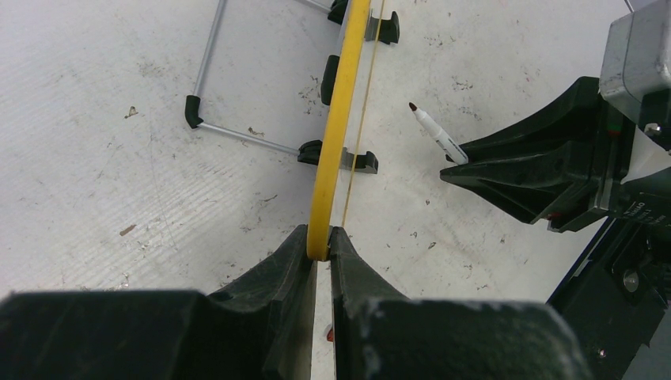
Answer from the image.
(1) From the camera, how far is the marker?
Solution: approximately 25.1 cm
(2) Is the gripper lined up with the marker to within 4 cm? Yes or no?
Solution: no
